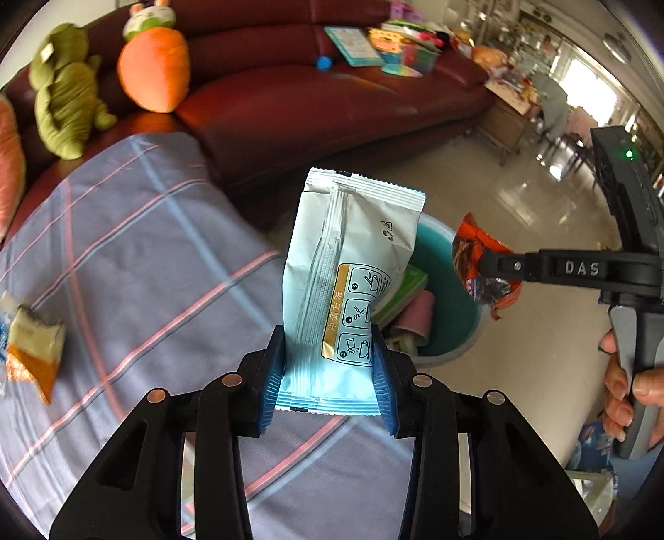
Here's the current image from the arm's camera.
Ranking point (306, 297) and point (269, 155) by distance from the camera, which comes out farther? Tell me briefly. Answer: I think point (269, 155).
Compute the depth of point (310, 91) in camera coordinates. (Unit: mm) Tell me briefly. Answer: It's 597 mm away.
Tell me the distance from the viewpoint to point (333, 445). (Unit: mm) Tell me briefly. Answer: Its depth is about 158 mm.
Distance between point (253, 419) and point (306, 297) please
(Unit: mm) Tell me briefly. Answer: That's roughly 60 mm.
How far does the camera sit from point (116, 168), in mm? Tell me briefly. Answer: 290 mm.
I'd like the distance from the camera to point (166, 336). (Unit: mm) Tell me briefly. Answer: Roughly 184 mm from the viewpoint.
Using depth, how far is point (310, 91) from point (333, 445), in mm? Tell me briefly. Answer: Estimated: 776 mm.
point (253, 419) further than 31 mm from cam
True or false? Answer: true
